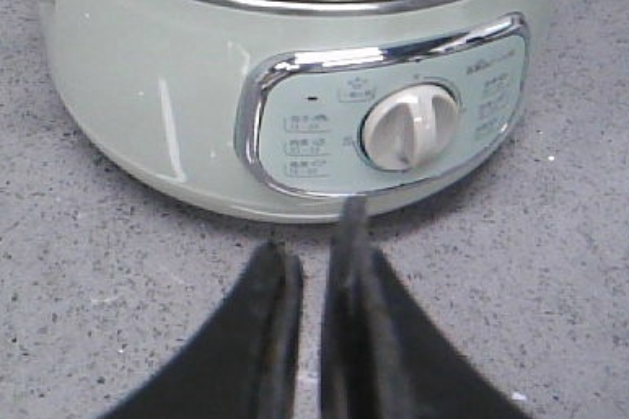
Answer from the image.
* **width of the white knob at pixel (x=411, y=126) in scene:** 0.038m
